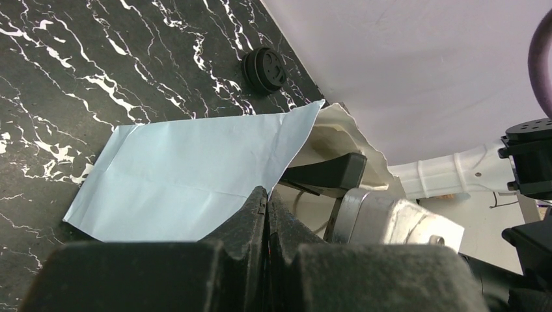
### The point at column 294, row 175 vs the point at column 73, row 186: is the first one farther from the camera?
Nope

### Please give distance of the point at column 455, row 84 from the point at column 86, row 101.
My estimate is 66.6 cm.

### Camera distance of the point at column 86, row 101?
Maybe 34.1 cm.

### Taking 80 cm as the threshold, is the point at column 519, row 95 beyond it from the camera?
Nope

